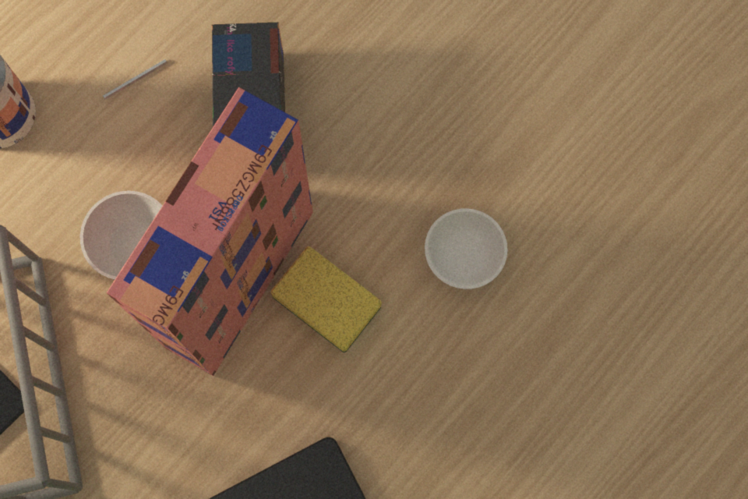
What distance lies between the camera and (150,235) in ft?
2.83

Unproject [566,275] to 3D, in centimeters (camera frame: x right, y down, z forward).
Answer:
(19.0, 2.6, 113.2)

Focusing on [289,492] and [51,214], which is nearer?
[289,492]

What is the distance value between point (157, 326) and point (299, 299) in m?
0.24

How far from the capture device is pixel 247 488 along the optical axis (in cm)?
106.8

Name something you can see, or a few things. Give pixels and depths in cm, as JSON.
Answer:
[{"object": "bowl", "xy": [466, 249], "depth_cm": 113.3}]

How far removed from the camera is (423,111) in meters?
1.17

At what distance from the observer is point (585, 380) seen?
1.11 m

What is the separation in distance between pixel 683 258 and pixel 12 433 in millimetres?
675

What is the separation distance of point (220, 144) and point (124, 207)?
28.0 cm

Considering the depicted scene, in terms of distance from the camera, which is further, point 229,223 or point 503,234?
point 503,234

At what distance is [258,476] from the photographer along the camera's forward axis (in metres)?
1.07

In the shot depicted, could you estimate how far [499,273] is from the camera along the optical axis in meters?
1.10

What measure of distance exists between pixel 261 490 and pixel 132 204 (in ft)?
1.00

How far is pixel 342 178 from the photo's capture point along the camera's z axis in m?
1.15

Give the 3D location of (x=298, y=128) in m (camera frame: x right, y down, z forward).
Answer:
(-0.060, -0.095, 0.900)

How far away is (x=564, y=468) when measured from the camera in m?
1.09

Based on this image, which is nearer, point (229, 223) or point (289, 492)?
point (229, 223)
